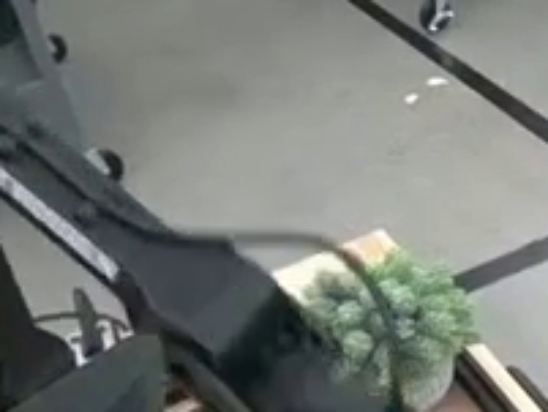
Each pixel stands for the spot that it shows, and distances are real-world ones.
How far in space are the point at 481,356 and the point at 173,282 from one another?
0.417 m

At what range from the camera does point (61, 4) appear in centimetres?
428.9

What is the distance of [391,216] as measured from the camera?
2.359 metres

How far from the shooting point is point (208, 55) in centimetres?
343.2

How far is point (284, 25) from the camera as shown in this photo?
3.525 meters

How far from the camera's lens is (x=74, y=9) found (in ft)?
13.711

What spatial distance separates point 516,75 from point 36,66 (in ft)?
4.904

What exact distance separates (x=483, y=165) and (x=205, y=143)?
91.7 centimetres

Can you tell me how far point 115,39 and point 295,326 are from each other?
3.414 meters

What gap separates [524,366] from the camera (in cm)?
183.0

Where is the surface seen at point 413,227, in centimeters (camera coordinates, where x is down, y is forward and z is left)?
(5.7, 229.4, -36.2)

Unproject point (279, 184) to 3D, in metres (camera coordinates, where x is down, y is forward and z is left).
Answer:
(-0.064, 2.600, -0.016)

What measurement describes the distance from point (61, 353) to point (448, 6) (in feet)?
8.932

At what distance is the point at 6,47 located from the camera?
2.927 m

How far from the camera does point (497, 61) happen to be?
9.587ft

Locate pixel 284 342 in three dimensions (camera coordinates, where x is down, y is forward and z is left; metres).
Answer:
(0.077, 0.501, -0.006)

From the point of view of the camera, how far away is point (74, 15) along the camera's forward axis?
4.111 meters
